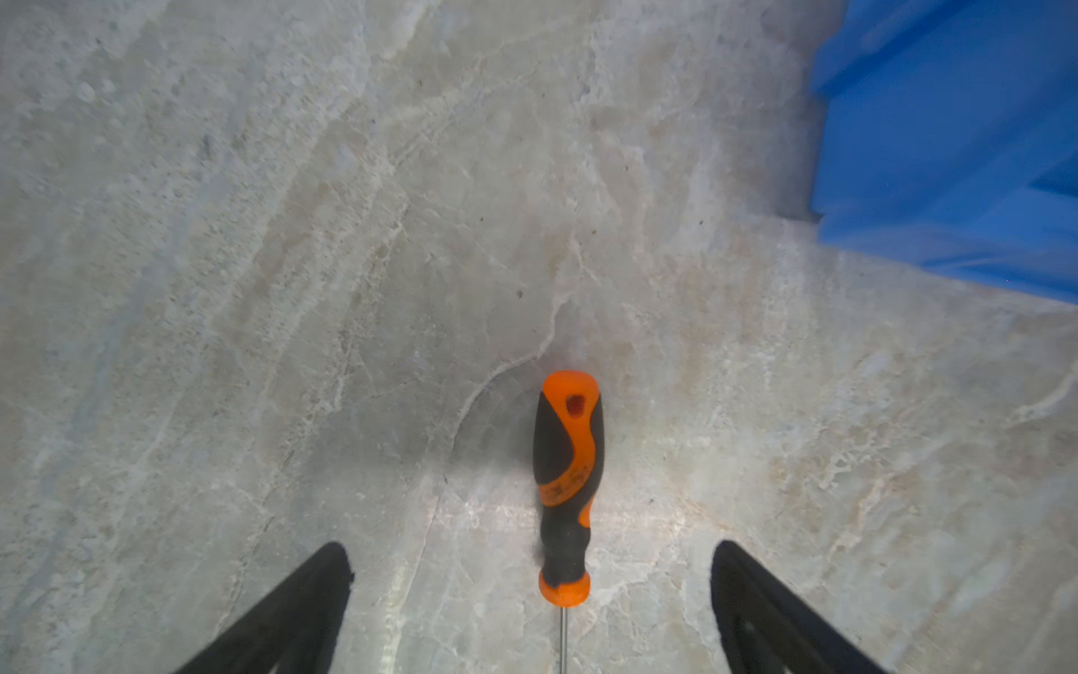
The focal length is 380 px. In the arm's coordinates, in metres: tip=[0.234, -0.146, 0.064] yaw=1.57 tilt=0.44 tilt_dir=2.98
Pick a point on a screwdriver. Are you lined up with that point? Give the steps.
Screwdriver: pixel (566, 445)
Going straight down, the gripper lands at: (516, 474)
Offset right in the picture ≈ 0.015 m
Offset up in the picture ≈ 0.018 m
Picture right, in the arm's axes = (cos(yaw), sin(yaw)) = (cos(1.57), sin(1.57)) = (0.001, 1.000)
Picture up, in the arm's axes = (-sin(yaw), cos(yaw)) = (-1.000, 0.001)
Move = offset right * picture right + offset up * picture up = 0.015 * (0.001, 1.000) + 0.018 * (-1.000, 0.001) = (-0.018, 0.015) m
New position = tip + move = (0.234, -0.146) + (-0.018, 0.015) = (0.216, -0.131) m
Length of the move = sqrt((-0.018)^2 + 0.015^2) = 0.023 m
Lined up (within 0.02 m)? 0.023 >= 0.02, so no
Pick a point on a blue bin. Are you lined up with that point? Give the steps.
Blue bin: pixel (945, 188)
Going straight down, the gripper lands at: (516, 474)
Offset right in the picture ≈ 0.102 m
Offset up in the picture ≈ 0.087 m
Picture right, in the arm's axes = (cos(yaw), sin(yaw)) = (cos(1.57), sin(1.57)) = (0.001, 1.000)
Picture up, in the arm's axes = (-sin(yaw), cos(yaw)) = (-1.000, 0.001)
Move = offset right * picture right + offset up * picture up = 0.102 * (0.001, 1.000) + 0.087 * (-1.000, 0.001) = (-0.087, 0.102) m
New position = tip + move = (0.234, -0.146) + (-0.087, 0.102) = (0.147, -0.044) m
Length of the move = sqrt((-0.087)^2 + 0.102^2) = 0.134 m
Lined up (within 0.02 m)? 0.134 >= 0.02, so no
